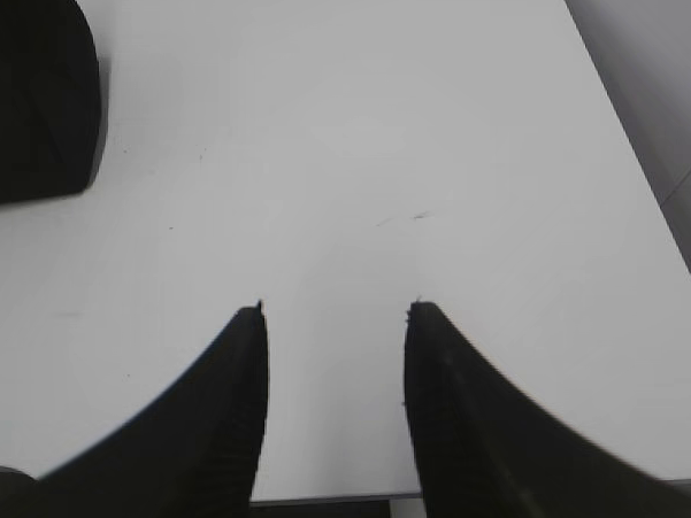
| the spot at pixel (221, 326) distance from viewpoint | 13.9 inches |
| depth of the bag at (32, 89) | 13.6 inches |
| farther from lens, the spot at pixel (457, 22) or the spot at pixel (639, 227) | the spot at pixel (457, 22) |
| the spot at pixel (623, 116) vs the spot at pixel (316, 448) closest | the spot at pixel (316, 448) |
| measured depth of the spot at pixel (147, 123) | 17.4 inches |
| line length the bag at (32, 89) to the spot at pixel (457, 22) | 14.2 inches |
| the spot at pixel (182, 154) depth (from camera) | 16.8 inches |
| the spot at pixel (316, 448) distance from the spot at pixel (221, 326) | 3.7 inches |
